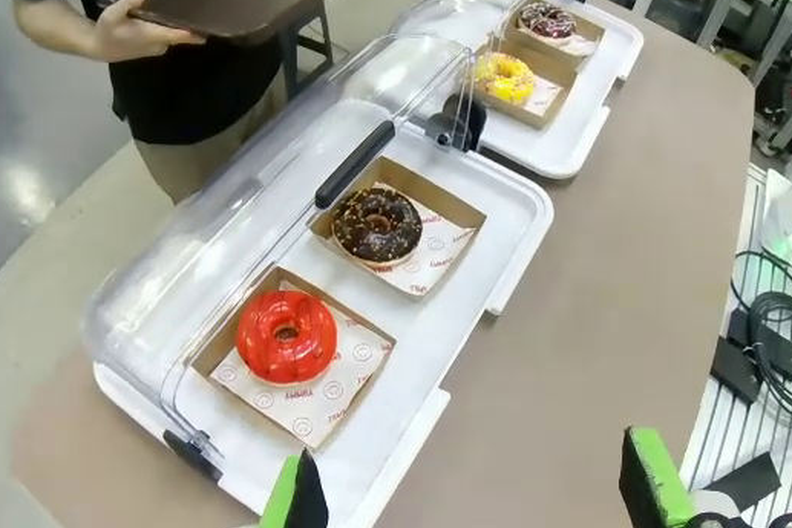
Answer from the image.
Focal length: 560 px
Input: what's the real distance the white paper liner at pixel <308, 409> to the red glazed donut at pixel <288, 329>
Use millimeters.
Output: 75
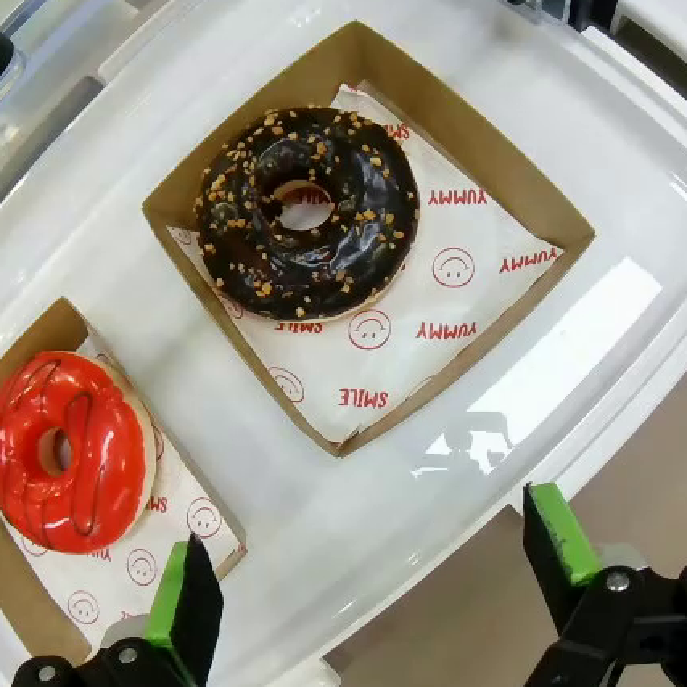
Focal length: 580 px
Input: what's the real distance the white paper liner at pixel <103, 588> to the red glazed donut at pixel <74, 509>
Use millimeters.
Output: 53
